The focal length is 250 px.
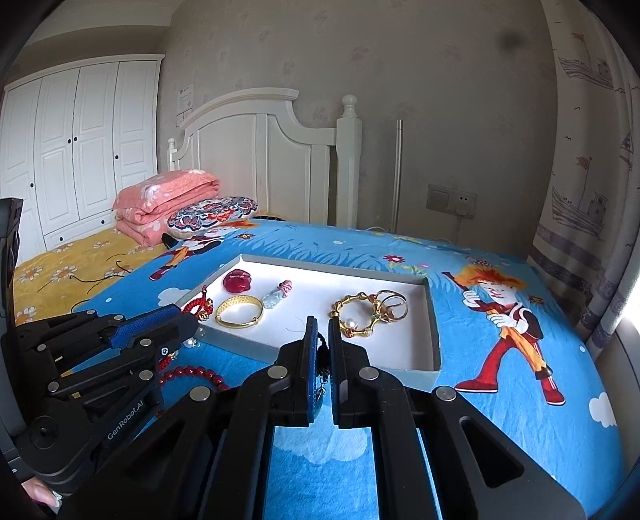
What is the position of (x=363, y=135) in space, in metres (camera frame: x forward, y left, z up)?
(0.826, -0.155, 0.483)

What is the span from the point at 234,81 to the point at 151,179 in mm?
769

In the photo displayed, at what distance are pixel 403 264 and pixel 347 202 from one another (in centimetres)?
52.0

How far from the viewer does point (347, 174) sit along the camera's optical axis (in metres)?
0.851

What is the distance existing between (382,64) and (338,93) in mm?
218

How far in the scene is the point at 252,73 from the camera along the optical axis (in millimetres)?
964

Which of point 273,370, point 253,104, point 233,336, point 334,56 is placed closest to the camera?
point 273,370

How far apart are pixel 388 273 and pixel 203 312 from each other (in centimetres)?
24.7

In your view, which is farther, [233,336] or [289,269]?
[289,269]

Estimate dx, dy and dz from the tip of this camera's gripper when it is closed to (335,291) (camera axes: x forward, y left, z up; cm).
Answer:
(20.8, -1.7, -0.1)

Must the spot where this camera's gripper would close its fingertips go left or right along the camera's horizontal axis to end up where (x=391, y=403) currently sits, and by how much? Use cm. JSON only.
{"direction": "right", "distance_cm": 1.8}

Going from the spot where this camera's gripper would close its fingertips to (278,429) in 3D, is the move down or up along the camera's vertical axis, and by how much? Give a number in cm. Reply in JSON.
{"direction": "down", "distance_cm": 9.6}

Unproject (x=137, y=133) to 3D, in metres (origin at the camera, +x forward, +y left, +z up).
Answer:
(1.503, 1.636, 1.162)

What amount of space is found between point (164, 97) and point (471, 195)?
2.387 metres

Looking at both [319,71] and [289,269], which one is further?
[319,71]

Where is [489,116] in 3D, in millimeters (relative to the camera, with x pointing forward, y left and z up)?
(559, -547, 485)

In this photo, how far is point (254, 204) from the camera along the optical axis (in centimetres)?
96.4

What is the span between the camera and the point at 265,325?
279 mm

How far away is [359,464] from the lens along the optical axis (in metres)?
0.136

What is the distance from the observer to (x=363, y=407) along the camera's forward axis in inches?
2.47

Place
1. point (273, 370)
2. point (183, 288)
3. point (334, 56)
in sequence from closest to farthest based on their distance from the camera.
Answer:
point (273, 370) < point (183, 288) < point (334, 56)

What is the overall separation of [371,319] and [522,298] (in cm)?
29.4

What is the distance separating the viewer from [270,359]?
222 mm

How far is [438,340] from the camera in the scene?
0.210 m

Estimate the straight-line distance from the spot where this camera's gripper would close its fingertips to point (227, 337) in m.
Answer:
0.141

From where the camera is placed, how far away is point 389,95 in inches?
27.96

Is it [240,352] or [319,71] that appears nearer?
[240,352]
